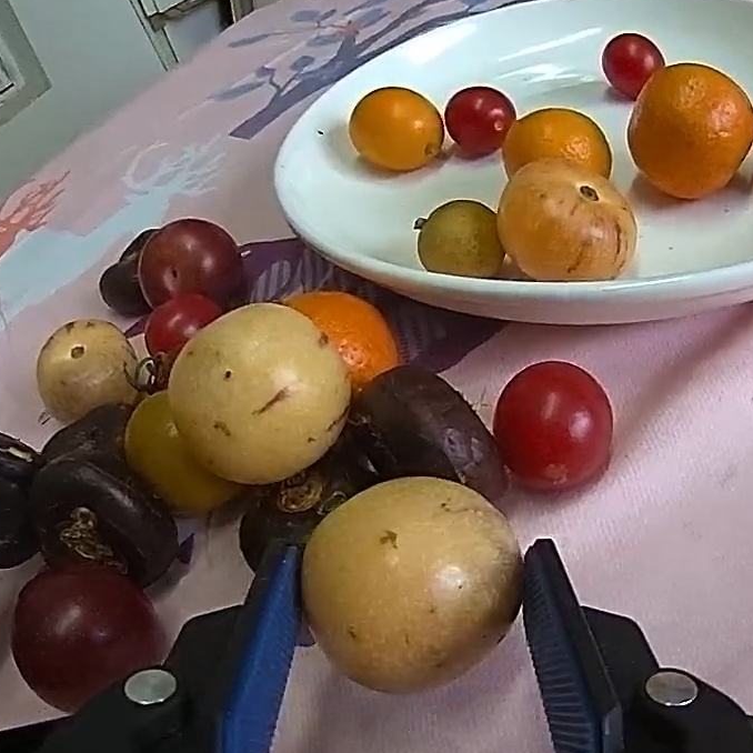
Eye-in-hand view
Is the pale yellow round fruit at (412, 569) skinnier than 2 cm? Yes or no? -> No.
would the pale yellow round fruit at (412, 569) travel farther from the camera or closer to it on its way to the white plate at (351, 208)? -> Farther.
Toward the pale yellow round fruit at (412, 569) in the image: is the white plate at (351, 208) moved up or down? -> Down.
